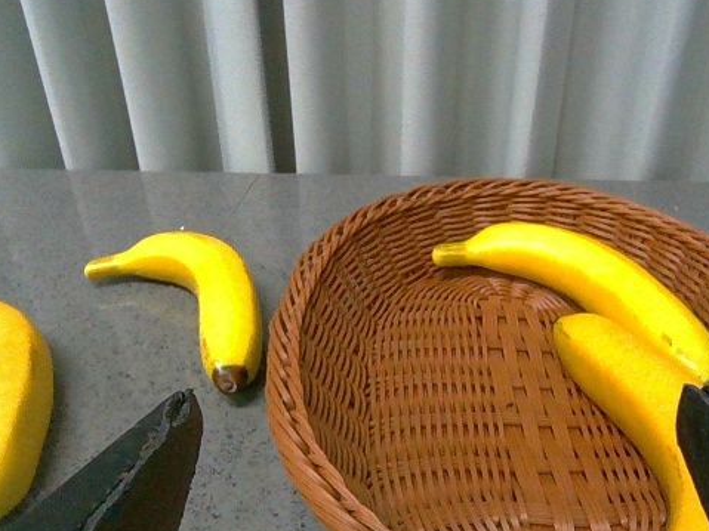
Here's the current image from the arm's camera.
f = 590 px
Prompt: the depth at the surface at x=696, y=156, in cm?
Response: It's 62.5 cm away.

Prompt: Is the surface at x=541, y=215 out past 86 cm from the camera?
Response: nope

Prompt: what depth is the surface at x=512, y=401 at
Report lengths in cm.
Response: About 30.9 cm from the camera.

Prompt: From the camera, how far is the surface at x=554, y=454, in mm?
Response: About 277 mm.

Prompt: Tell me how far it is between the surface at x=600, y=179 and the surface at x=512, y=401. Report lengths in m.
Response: Best guess: 0.417 m.

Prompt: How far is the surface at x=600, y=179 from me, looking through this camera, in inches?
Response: Roughly 25.3 in.

